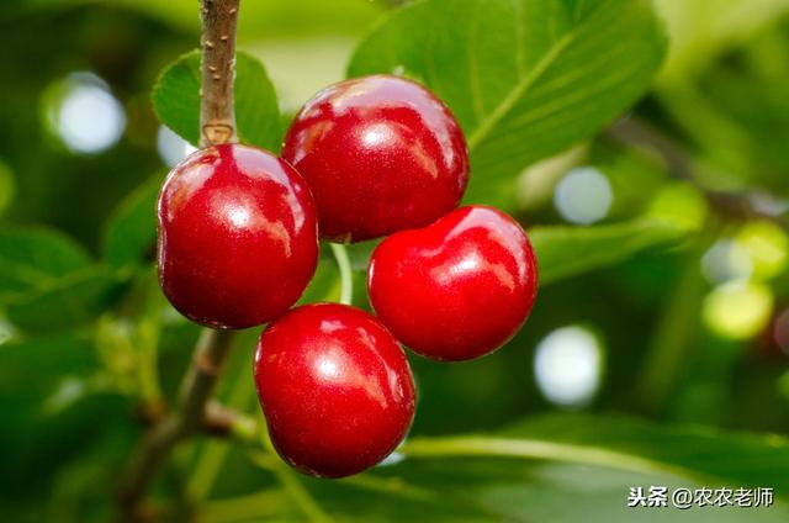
[request] How far is the red cherry @ (379, 157) away from the cluster of red cherry @ (409, 271)? Measure in mm. Tell me briefly.
[reply] That's roughly 15mm.
[request] Find the depth of the cluster of red cherry @ (409, 271). Measure in mm. Tell me briefly.
[reply] The cluster of red cherry @ (409, 271) sits about 205mm away.
[request] How far back from the lens is the red cherry @ (379, 157)? Measure in mm. Tell me briefly.
[reply] The red cherry @ (379, 157) sits about 204mm away.
[request] Could you estimate how far the surface at (211, 30) is from the camera? Measure in mm. Tell me briefly.
[reply] 188mm from the camera.
[request] Where along the depth axis is the surface at (363, 228), counting from the camera? Measure in mm. Tell me briefly.
[reply] Depth: 208mm.
